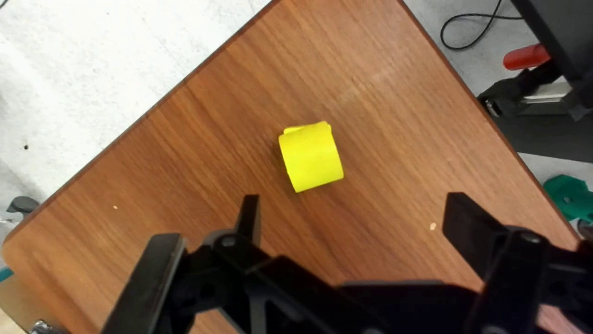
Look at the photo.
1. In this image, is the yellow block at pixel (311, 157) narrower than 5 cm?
Yes
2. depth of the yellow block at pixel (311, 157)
18.6 cm
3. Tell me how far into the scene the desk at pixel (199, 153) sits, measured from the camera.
23.8 cm
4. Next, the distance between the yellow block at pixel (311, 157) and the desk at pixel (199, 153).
9.2 cm
